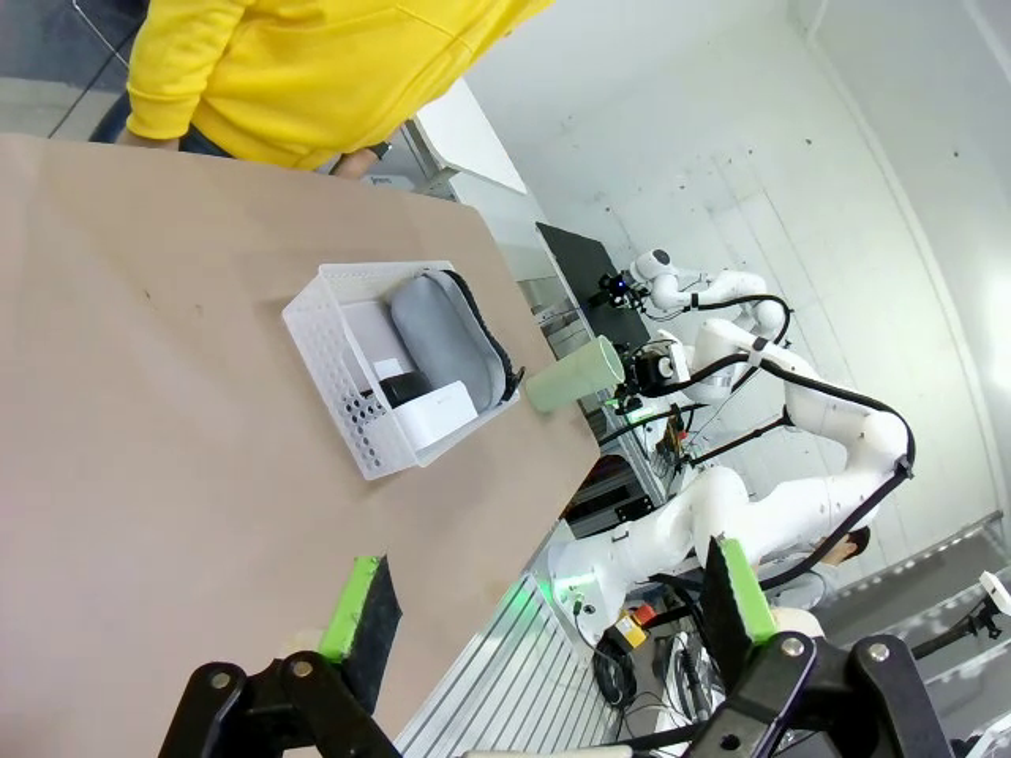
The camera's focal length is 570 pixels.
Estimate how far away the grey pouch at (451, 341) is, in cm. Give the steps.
True size ~ 18.4 cm
Opposite edges: (412, 280), (494, 406)
Size in the image = sqrt((494 - 412)**2 + (406 - 280)**2) = 150 px
Depth = focal length * true size / size in the image = 570 * 18.4 / 150 = 69.9 cm
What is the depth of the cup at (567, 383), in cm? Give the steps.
True size ~ 16.8 cm
Opposite edges: (533, 404), (616, 355)
Size in the image = sqrt((616 - 533)**2 + (404 - 355)**2) = 96 px
Depth = focal length * true size / size in the image = 570 * 16.8 / 96 = 99.8 cm
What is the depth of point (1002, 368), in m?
2.12
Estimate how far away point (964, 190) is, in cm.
188.0
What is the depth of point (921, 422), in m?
2.46
